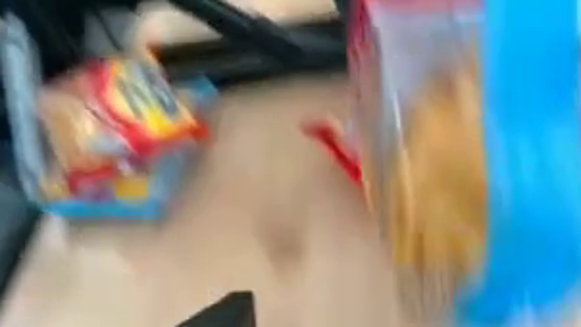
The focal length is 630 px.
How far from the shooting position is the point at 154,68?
555 millimetres

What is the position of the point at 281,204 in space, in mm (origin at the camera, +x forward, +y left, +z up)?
(478, 5, -32)

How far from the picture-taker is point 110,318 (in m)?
0.447

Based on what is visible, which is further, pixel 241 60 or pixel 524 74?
pixel 241 60

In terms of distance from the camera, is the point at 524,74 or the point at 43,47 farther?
the point at 43,47

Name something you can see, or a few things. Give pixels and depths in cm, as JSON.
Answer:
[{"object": "blue packet", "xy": [487, 124], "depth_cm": 8.7}]

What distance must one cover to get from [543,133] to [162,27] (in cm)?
66.0

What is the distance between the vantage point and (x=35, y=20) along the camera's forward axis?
1.914 feet

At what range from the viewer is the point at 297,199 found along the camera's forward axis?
0.477 meters

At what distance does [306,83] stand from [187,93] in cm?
10.6

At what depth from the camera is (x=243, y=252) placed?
0.454m

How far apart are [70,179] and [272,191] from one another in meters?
0.153

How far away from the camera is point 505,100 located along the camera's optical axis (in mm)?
86

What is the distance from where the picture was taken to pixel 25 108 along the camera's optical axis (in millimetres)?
572

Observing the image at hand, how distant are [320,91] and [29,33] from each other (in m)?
0.259

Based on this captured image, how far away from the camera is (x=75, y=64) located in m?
0.607

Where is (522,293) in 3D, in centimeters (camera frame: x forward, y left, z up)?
(8.9, -3.5, -1.9)

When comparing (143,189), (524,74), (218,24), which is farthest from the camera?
(218,24)
